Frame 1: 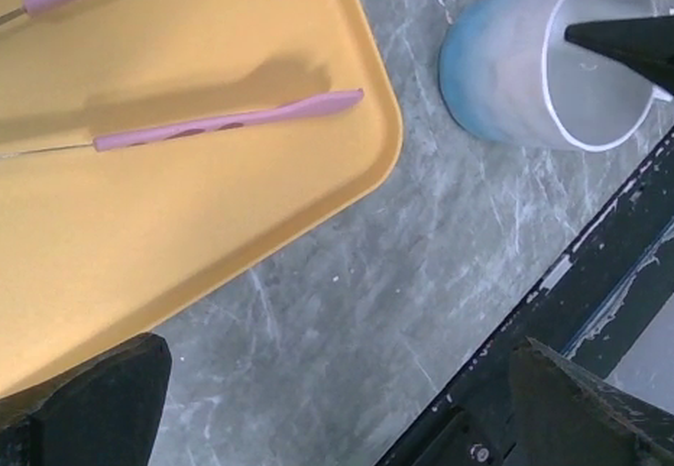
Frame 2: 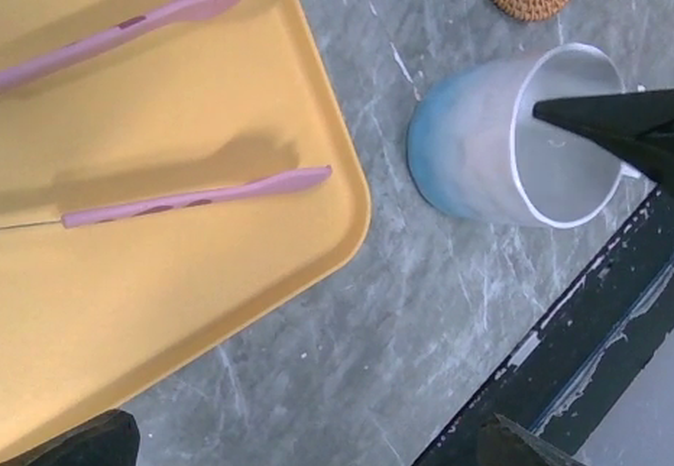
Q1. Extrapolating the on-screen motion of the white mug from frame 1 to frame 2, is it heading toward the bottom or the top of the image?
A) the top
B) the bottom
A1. B

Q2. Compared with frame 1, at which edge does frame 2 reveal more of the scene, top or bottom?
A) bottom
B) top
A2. B

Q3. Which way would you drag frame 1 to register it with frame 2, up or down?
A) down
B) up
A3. A

